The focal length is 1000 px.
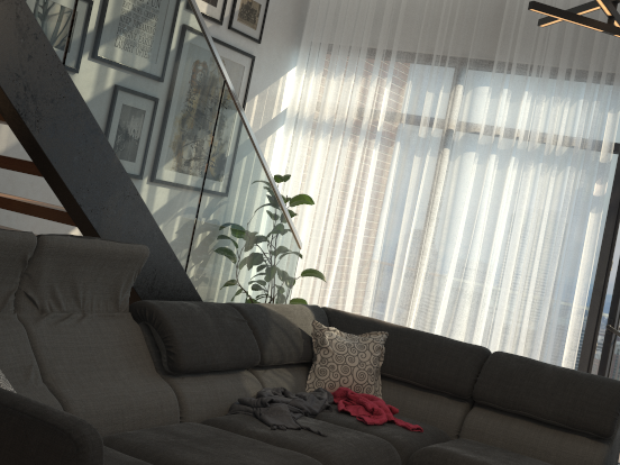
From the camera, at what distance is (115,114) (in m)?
3.88

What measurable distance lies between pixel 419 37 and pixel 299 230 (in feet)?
5.19

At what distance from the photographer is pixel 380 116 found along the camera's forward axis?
22.4 feet

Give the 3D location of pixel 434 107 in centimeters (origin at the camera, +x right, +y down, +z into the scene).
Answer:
(85, -86, 683)

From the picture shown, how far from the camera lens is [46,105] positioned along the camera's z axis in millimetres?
3478

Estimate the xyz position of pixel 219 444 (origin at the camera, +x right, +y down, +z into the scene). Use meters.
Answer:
(-0.31, 0.71, 3.41)

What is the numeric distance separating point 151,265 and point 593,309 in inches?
129

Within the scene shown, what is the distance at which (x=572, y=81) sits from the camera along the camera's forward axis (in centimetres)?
628

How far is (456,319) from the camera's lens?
6634 millimetres

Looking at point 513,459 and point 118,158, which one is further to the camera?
point 513,459

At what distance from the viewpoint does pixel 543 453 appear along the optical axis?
4488mm

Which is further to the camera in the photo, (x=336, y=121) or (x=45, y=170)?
(x=336, y=121)

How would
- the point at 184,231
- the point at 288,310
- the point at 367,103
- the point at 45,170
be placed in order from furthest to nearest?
1. the point at 367,103
2. the point at 288,310
3. the point at 184,231
4. the point at 45,170

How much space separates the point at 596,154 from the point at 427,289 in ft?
4.51

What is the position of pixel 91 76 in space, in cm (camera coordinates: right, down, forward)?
(-83, -59, 372)

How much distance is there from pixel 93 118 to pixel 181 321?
2.90 feet

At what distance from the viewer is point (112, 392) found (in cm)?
351

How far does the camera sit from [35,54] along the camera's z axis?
3.38m

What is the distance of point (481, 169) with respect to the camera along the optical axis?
21.4 ft

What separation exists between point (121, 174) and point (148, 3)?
2.28 ft

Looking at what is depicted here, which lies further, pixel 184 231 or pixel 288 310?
pixel 288 310

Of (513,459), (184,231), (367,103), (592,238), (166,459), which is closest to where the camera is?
(166,459)

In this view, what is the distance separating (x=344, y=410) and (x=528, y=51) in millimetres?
3072
